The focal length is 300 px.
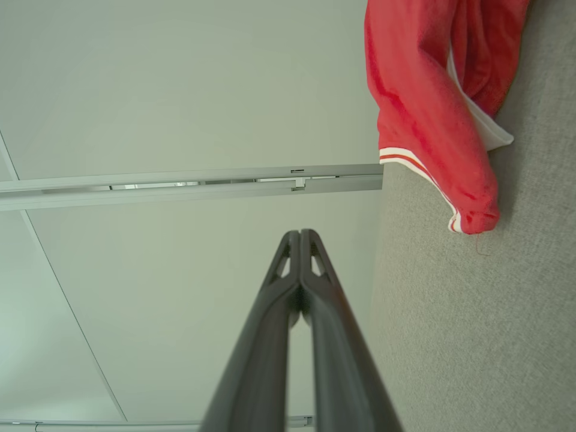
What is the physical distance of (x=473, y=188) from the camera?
0.157 metres

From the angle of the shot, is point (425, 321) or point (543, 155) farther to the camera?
point (425, 321)

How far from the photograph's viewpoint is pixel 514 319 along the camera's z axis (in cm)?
15.8

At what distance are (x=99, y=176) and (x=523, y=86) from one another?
2.296 ft

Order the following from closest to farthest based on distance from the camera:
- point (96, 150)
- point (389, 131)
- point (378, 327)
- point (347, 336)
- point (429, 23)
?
point (347, 336) → point (429, 23) → point (389, 131) → point (378, 327) → point (96, 150)

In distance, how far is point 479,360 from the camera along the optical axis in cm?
18.8

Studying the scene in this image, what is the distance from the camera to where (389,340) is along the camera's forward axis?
1.157 feet

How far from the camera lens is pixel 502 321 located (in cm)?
16.6

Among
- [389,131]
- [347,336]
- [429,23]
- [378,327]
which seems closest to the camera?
[347,336]

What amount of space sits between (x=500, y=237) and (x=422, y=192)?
88 millimetres

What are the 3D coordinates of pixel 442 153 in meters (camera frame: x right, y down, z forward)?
(0.089, -0.036, 0.168)

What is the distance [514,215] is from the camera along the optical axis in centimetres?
15.3

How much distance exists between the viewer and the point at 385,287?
349 millimetres

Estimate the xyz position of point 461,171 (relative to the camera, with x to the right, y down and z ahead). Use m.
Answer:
(0.094, -0.024, 0.158)

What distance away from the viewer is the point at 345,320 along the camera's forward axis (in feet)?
0.219

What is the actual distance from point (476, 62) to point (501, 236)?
9.4 centimetres

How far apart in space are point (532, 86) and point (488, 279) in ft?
0.355

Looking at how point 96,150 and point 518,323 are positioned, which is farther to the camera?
point 96,150

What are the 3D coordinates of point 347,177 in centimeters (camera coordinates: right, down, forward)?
(12.8, -8.4, 63.7)

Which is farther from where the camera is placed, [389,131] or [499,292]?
[389,131]

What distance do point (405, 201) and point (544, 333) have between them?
0.505 ft

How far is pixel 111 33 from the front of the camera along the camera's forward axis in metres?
0.520

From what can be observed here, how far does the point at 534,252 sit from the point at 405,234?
0.140 meters
